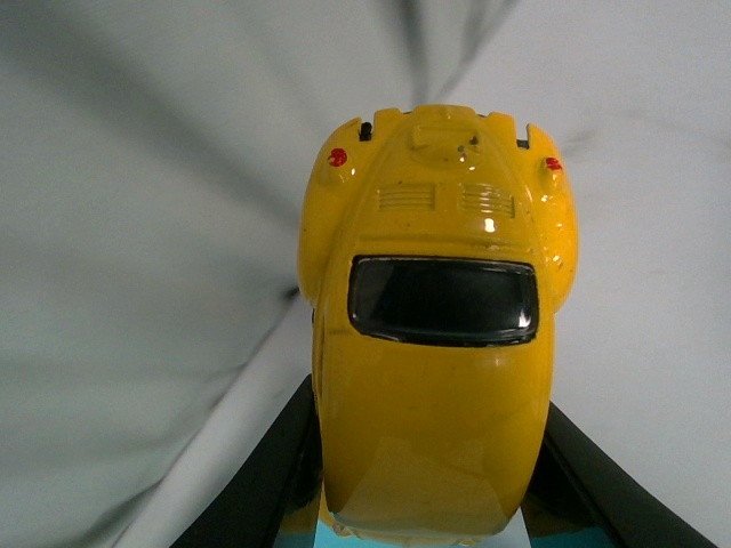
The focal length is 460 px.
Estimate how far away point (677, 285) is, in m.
0.322
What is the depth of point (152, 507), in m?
0.392
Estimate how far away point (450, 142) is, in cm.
7.2
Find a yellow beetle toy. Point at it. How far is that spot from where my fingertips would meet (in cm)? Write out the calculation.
Where the fingertips would meet: pixel (405, 376), depth ~ 10.2 cm
Yellow beetle toy: pixel (439, 332), depth ~ 6.5 cm
Ahead = object depth - fingertip depth = 6.5 - 10.2 = -3.7 cm
Right of the fingertips ~ 0.2 cm
Down from the fingertips ~ -1.4 cm
Total distance = sqrt(ahead**2 + right**2 + down**2) = sqrt((-3.7)**2 + 0.2**2 + (-1.4)**2) = 4.0 cm
